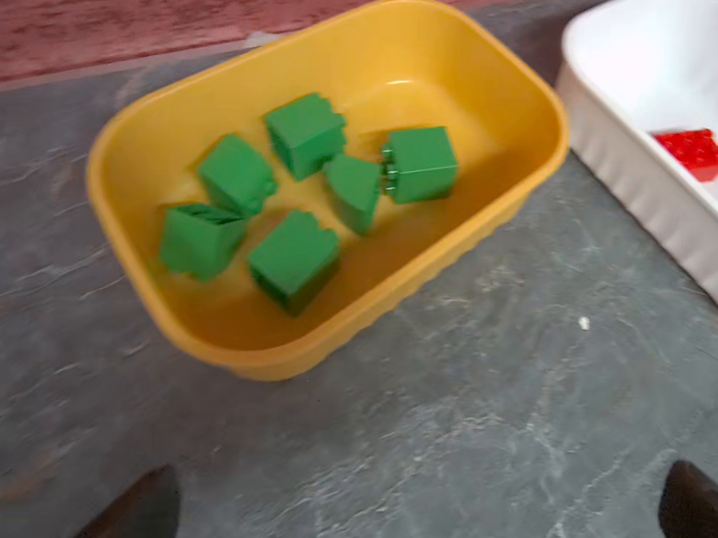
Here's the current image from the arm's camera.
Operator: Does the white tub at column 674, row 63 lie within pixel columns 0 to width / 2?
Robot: no
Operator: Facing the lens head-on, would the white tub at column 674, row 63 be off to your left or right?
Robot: left
